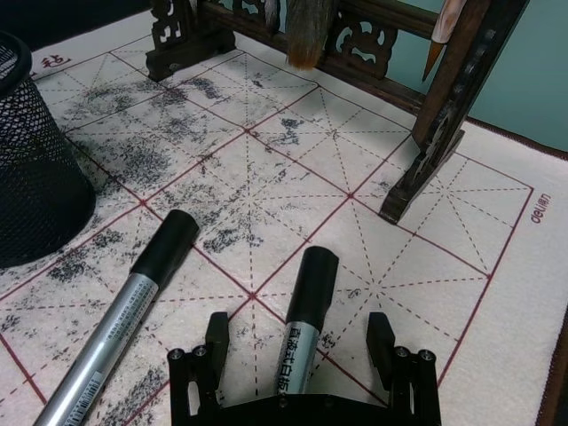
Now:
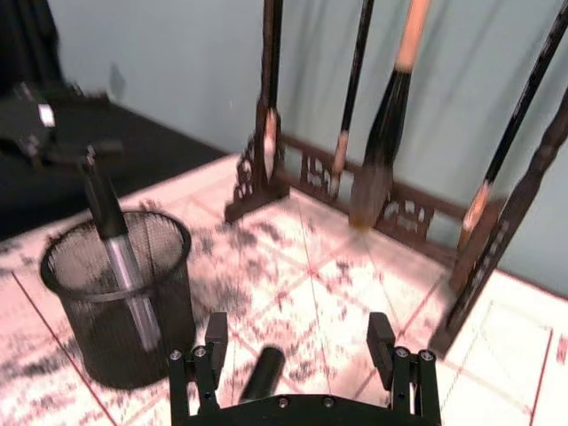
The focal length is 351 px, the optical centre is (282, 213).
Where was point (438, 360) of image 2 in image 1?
[391, 223]
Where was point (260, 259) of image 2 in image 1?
[186, 118]
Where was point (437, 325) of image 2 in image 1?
[394, 184]
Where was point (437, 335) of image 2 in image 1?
[391, 195]
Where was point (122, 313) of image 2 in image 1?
out of view
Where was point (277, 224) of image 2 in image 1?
[214, 81]
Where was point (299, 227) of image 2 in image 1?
[242, 83]
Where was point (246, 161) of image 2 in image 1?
out of view
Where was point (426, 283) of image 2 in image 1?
[391, 140]
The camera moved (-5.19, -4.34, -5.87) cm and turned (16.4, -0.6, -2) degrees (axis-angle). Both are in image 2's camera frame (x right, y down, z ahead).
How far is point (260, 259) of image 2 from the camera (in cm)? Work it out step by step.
Match in image 1: (186, 118)
Lens distortion: small
With the camera's turn undone = (186, 118) rotated by (-16.4, 0.6, 2) degrees = (195, 218)
Shift in x = 195 - 260 = -65 px
Pixels from centre = 195 - 282 = -87 px
Depth = (focal length · move right - pixels from centre · move ahead) / shift = (351 · (-5.19) - (-87) · (-5.87)) / (-65) = (-1821.69 - 510.69) / (-65) = -2332.38 / (-65) = 35.9 cm
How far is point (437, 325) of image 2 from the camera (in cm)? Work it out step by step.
Match in image 1: (394, 184)
Lens distortion: small
With the camera's turn undone = (394, 184) rotated by (-16.4, 0.6, 2) degrees = (399, 290)
Shift in x = 399 - 437 = -38 px
Pixels from centre = 399 - 282 = 117 px
Depth = (focal length · move right - pixels from centre · move ahead) / shift = (351 · (-5.19) - 117 · (-5.87)) / (-38) = (-1821.69 - (-686.79)) / (-38) = -1134.9 / (-38) = 29.9 cm
